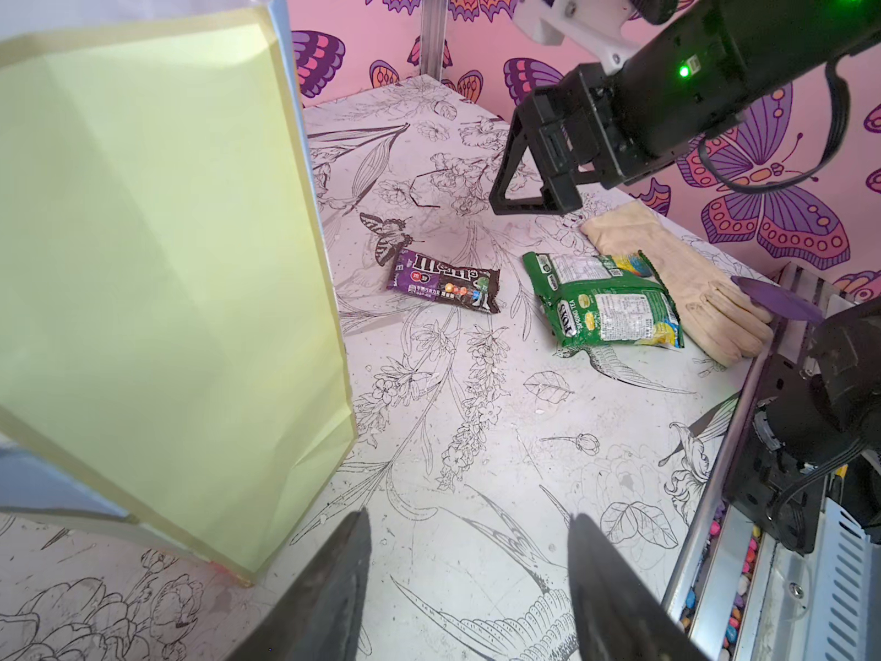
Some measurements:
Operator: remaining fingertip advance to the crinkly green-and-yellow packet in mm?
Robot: I'd say 306 mm.
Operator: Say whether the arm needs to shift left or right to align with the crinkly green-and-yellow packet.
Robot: Right, no doubt.
